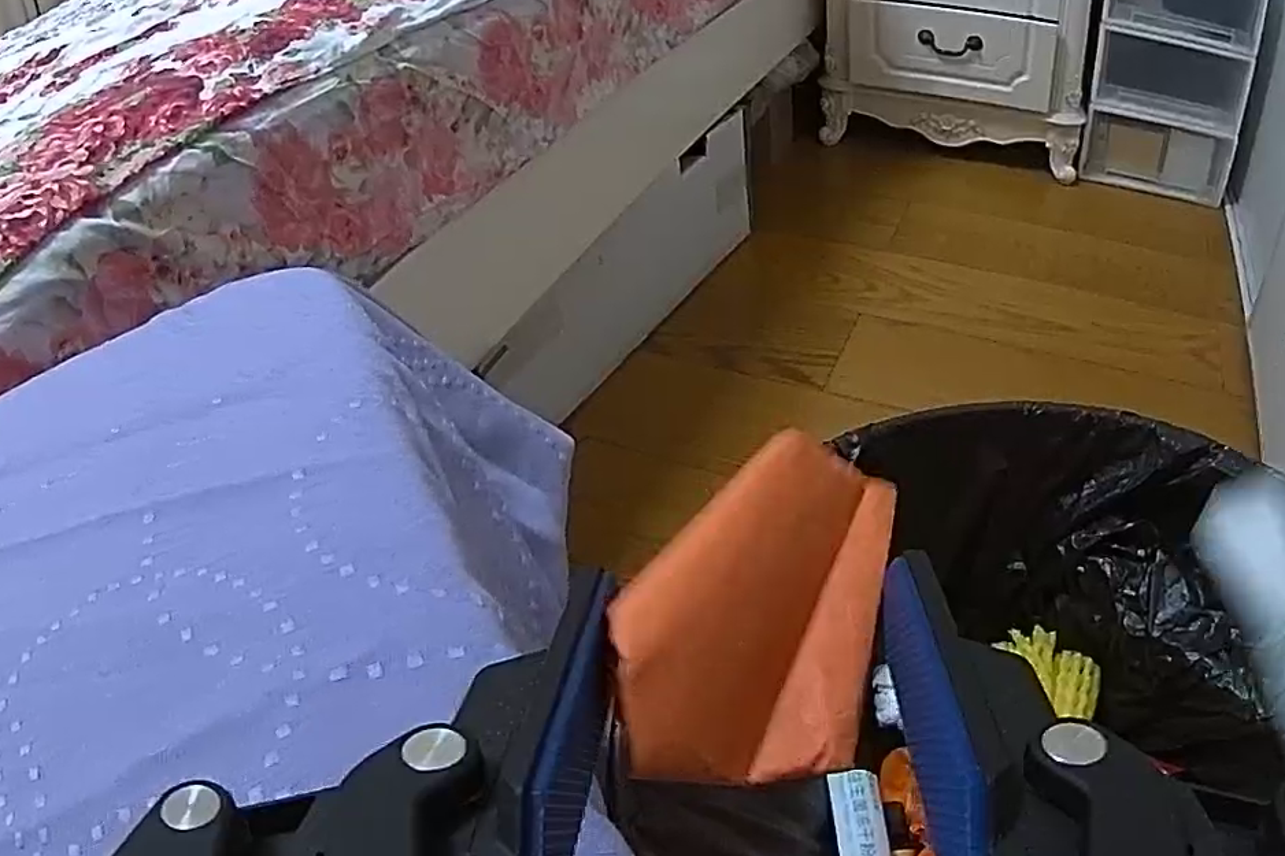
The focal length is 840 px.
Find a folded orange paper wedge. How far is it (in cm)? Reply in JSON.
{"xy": [752, 625], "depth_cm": 10.9}
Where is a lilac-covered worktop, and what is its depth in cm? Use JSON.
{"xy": [52, 596], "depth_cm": 16.6}
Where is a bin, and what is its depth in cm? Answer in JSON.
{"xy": [1134, 458], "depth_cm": 30.4}
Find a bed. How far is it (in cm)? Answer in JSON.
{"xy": [356, 36], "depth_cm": 60.3}
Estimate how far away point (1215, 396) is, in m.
1.10
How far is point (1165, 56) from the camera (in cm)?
139.0
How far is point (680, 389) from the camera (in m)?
1.17
